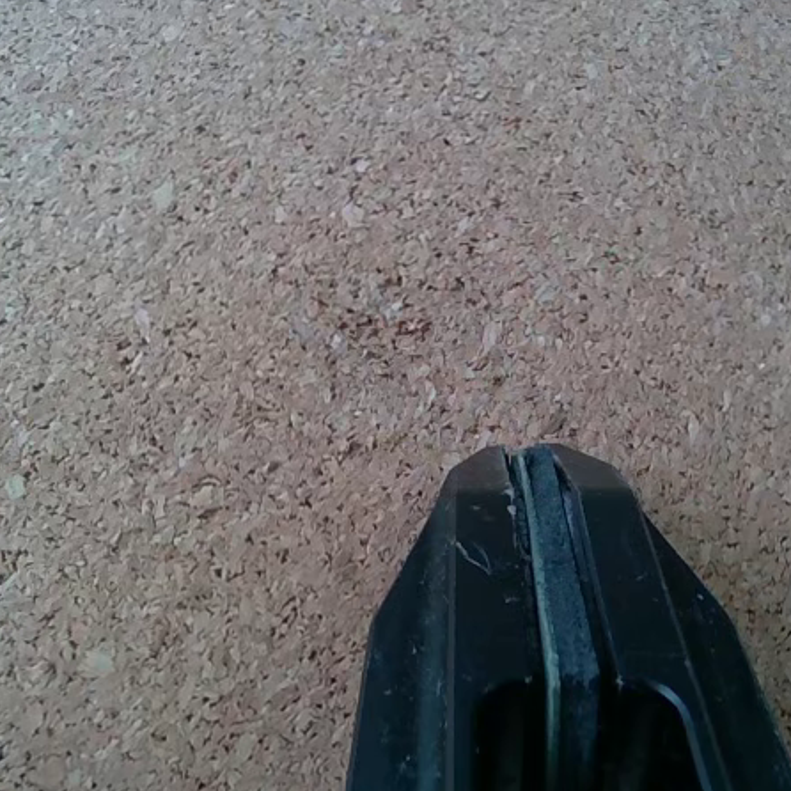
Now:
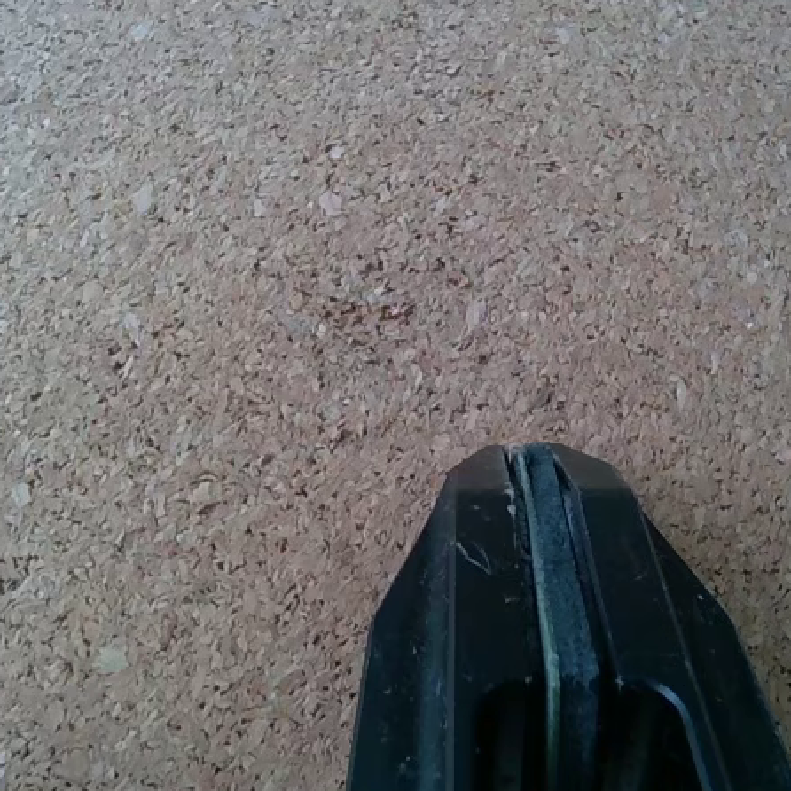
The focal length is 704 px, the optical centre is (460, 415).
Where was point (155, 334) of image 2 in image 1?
[166, 332]
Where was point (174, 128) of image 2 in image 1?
[200, 129]
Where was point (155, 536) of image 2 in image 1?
[152, 538]
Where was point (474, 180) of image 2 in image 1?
[497, 203]
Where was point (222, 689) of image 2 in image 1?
[212, 701]
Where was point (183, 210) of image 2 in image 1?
[203, 210]
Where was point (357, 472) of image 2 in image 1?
[364, 486]
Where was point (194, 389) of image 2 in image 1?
[202, 390]
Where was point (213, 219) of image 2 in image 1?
[233, 221]
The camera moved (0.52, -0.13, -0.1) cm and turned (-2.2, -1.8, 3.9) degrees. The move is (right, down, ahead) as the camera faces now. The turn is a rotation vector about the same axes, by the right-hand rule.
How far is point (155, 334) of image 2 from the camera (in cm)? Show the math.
Same point in image 1: (166, 332)
Lens distortion: small
With the camera's turn undone = (166, 332) rotated by (2.2, 1.8, -3.9) degrees = (185, 325)
Parallax in x = 185 − 155 = 30 px
Pixels from centre = 185 − 460 = -275 px
Depth = (focal length × move right − pixels from centre × move ahead) ÷ parallax = (704 × 0.52 − (-275) × (-0.1)) ÷ 30 = (366.08 − 27.5) ÷ 30 = 338.58 ÷ 30 = 11.3 cm
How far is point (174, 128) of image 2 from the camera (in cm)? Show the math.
Same point in image 1: (200, 129)
Lens distortion: small
With the camera's turn undone = (200, 129) rotated by (2.2, 1.8, -3.9) degrees = (201, 118)
Parallax in x = 201 − 174 = 27 px
Pixels from centre = 201 − 460 = -259 px
Depth = (focal length × move right − pixels from centre × move ahead) ÷ parallax = (704 × 0.52 − (-259) × (-0.1)) ÷ 27 = (366.08 − 25.9) ÷ 27 = 340.18 ÷ 27 = 12.6 cm
